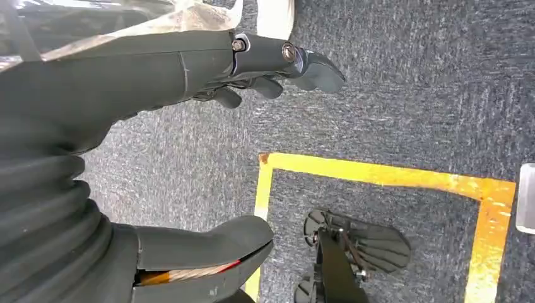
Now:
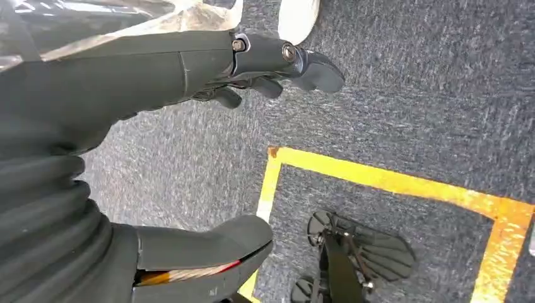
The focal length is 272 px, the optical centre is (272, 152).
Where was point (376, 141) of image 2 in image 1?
[361, 137]
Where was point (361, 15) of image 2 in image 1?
[334, 19]
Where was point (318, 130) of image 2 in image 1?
[305, 133]
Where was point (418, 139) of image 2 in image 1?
[400, 131]
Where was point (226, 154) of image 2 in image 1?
[219, 166]
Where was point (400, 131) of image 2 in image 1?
[382, 125]
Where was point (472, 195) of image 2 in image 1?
[456, 179]
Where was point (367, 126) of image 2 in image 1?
[351, 123]
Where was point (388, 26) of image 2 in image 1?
[360, 27]
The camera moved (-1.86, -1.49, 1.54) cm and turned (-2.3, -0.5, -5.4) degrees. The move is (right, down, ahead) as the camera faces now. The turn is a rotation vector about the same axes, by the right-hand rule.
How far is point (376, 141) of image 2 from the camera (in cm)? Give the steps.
In image 1: (361, 137)
Lens distortion: small
Corrected for the turn = (361, 137) rotated by (2.3, 0.5, 5.4) degrees = (365, 135)
Parallax in x = 365 − 376 = -11 px
Pixels from centre = 365 − 272 = 93 px
Depth = (focal length × move right − pixels from centre × move ahead) ÷ parallax = (272 × (-1.86) − 93 × 1.54) ÷ (-11) = (-505.92 − 143.22) ÷ (-11) = -649.14 ÷ (-11) = 59.0 cm
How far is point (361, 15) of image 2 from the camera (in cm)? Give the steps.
In image 1: (334, 19)
Lens distortion: small
Corrected for the turn = (334, 19) rotated by (2.3, 0.5, 5.4) degrees = (351, 12)
Parallax in x = 351 − 361 = -10 px
Pixels from centre = 351 − 272 = 79 px
Depth = (focal length × move right − pixels from centre × move ahead) ÷ parallax = (272 × (-1.86) − 79 × 1.54) ÷ (-10) = (-505.92 − 121.66) ÷ (-10) = -627.58 ÷ (-10) = 62.8 cm
